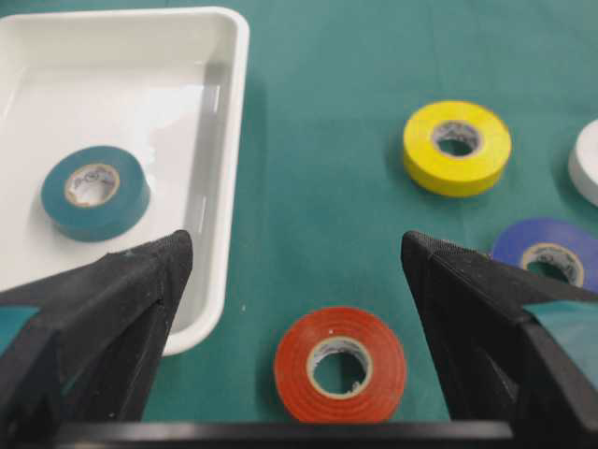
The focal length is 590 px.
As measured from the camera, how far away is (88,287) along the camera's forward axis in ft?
0.366

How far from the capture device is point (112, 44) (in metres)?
0.498

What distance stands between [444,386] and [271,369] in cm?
23.1

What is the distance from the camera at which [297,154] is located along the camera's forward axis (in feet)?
1.463

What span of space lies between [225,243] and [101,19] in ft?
0.806

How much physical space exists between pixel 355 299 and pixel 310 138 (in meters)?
0.138

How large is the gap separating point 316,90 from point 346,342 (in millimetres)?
224

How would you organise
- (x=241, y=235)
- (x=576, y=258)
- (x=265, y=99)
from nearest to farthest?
(x=576, y=258), (x=241, y=235), (x=265, y=99)

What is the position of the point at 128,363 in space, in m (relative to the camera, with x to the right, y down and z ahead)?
(-0.036, 0.032, 0.131)

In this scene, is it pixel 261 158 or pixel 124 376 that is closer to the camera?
pixel 124 376

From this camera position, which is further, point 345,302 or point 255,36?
point 255,36

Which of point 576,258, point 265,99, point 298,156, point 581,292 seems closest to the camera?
point 581,292

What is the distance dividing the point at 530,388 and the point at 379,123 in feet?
1.250

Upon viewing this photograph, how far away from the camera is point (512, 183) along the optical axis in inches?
16.55

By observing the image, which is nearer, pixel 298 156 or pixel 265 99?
pixel 298 156

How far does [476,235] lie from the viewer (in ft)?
1.309

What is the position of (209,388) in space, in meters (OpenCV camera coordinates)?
(-0.048, 0.099, 0.351)

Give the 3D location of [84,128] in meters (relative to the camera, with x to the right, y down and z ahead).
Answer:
(-0.163, -0.073, 0.471)

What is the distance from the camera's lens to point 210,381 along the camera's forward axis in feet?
1.159

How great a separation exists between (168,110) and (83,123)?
0.224 feet

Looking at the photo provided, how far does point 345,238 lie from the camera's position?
1.324ft

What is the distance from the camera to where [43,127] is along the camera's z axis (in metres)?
0.474

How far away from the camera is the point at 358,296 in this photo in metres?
0.379
